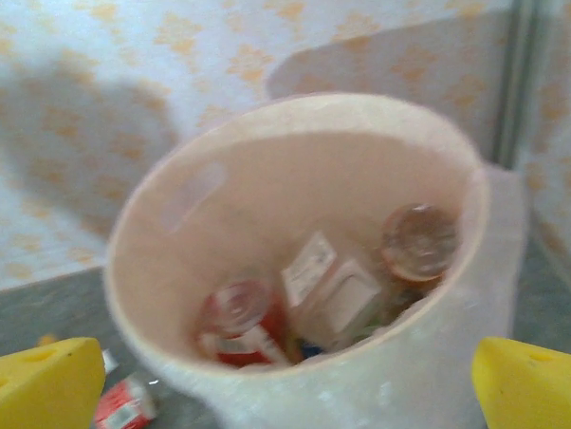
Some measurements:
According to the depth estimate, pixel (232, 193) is 38.5 cm from the camera.
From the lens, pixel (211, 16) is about 45.0 cm away.
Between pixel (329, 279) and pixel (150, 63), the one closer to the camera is pixel (329, 279).
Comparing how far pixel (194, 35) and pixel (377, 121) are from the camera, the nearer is pixel (377, 121).
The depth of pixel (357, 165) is 36.2 cm.
